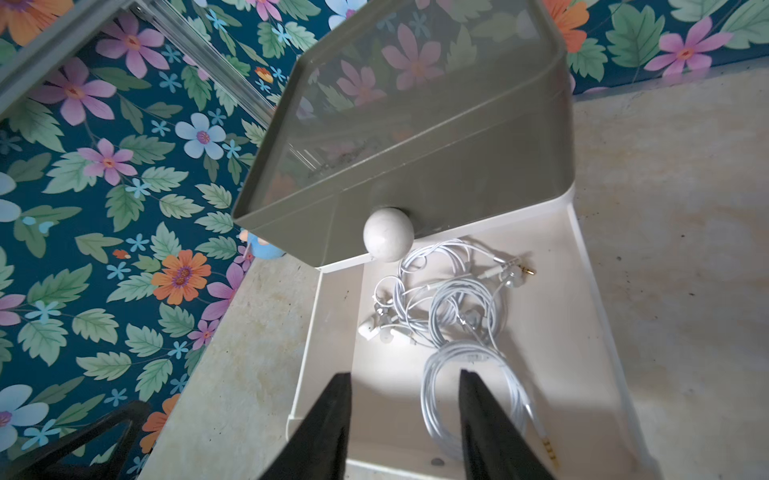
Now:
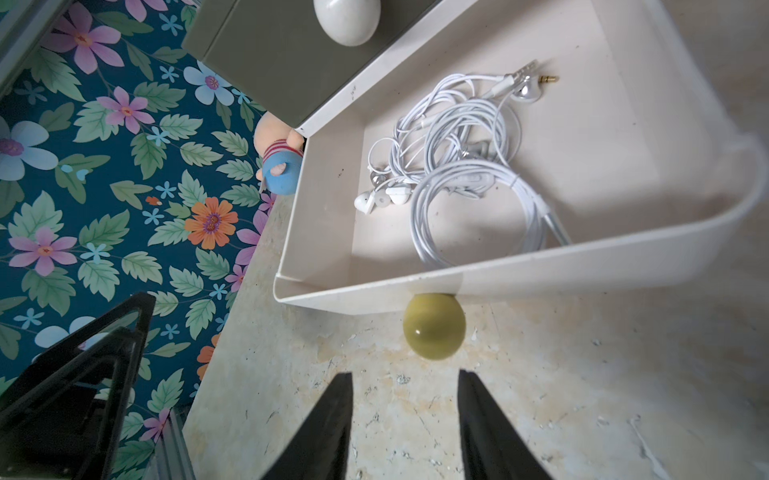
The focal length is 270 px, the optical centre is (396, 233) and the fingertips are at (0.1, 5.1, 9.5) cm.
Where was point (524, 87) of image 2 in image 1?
[510, 274]
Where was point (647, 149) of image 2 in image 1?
[603, 367]
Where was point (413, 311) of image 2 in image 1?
out of view
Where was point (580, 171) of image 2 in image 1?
[552, 367]
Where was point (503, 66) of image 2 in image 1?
[493, 245]
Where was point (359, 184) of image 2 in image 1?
[360, 304]
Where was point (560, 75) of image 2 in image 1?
[536, 269]
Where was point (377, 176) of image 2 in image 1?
[381, 309]
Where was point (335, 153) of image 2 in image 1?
[343, 277]
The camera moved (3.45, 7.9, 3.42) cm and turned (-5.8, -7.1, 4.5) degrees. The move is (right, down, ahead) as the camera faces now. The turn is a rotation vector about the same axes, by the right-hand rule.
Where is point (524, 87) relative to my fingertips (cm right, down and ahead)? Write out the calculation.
In image 1: (510, 274)
Lens distortion: small, but non-square pixels can throw off triangulation
Estimated depth ~ 15.2 cm
Right of the camera ~ 7.2 cm
Down from the camera ~ -7.7 cm
From the fingertips = (right, down, depth) - fingertips = (7.2, -7.7, 15.2) - (0.1, 5.1, 9.5) = (7.1, -12.8, 5.7) cm
Would closing now pinch that exact spot? no
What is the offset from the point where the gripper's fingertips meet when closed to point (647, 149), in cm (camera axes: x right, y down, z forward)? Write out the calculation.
In image 1: (603, 367)
Lens distortion: small, but non-square pixels can throw off triangulation
Estimated depth ~ 10.8 cm
Right of the camera ~ 10.0 cm
Down from the camera ~ -3.2 cm
From the fingertips = (right, down, depth) - fingertips = (10.0, -3.2, 10.8) - (0.1, 5.1, 9.5) = (9.9, -8.3, 1.3) cm
Would closing now pinch that exact spot? no
